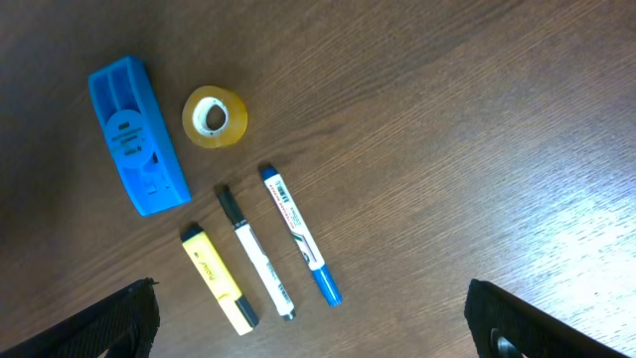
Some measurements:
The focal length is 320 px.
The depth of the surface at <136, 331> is 8.3 cm.
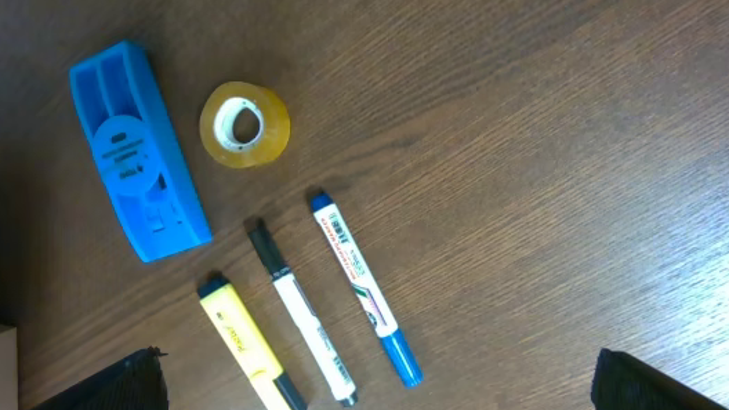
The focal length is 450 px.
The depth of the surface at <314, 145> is 30.1 cm.
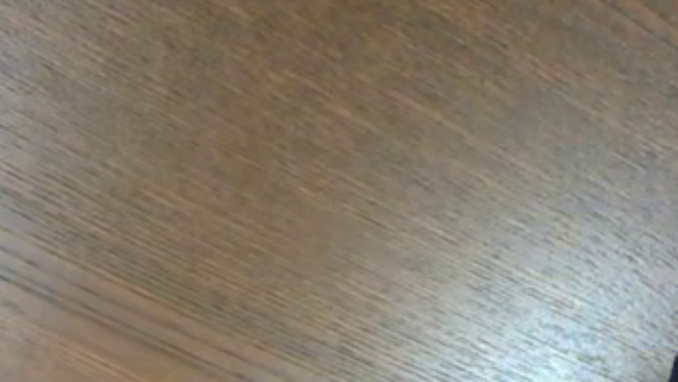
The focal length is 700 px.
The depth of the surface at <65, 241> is 21.7 cm.
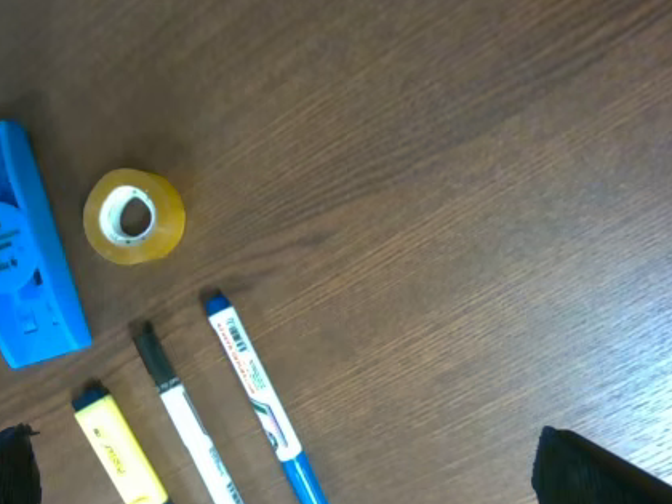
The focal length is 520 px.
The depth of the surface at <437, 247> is 28.9 cm.
